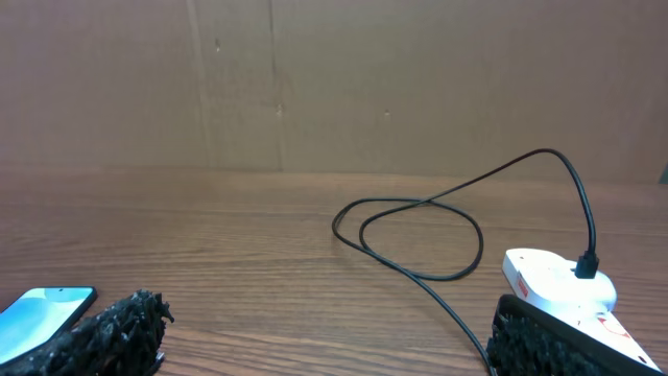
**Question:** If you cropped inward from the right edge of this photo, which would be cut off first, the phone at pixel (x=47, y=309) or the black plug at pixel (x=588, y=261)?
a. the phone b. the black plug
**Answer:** b

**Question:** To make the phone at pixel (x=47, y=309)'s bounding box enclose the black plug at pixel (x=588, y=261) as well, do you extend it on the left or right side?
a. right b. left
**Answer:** a

